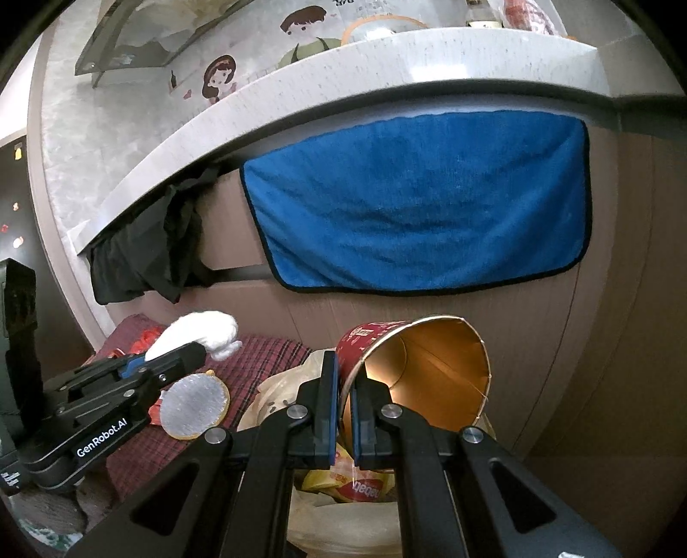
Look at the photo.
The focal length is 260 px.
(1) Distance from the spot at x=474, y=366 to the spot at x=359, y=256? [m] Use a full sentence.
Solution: distance from the spot at x=359, y=256 to the spot at x=474, y=366 is roughly 0.168 m
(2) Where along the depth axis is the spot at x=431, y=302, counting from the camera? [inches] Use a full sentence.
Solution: Looking through the camera, the spot at x=431, y=302 is about 11.0 in away.
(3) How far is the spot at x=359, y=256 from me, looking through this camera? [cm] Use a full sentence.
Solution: The spot at x=359, y=256 appears at a camera distance of 26.5 cm.
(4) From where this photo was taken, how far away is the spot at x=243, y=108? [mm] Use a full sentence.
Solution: Measured from the camera, the spot at x=243, y=108 is 205 mm away.
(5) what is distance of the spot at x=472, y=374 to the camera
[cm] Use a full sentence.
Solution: From the viewpoint of this photo, the spot at x=472, y=374 is 12.6 cm away.
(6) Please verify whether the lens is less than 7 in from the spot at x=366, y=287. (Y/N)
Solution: N
